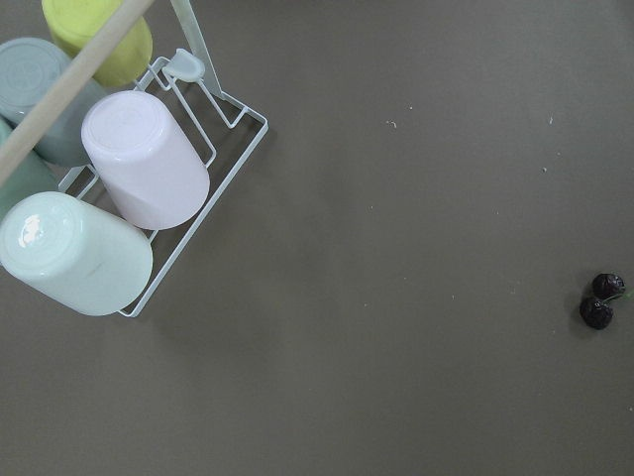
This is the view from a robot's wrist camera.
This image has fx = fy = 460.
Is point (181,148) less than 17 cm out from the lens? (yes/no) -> No
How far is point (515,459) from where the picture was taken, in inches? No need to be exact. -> 16 in
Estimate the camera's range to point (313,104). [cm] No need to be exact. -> 47 cm
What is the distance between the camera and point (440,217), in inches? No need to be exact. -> 18 in
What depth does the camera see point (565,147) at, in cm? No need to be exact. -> 47 cm
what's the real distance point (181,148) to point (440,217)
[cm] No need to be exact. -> 26 cm
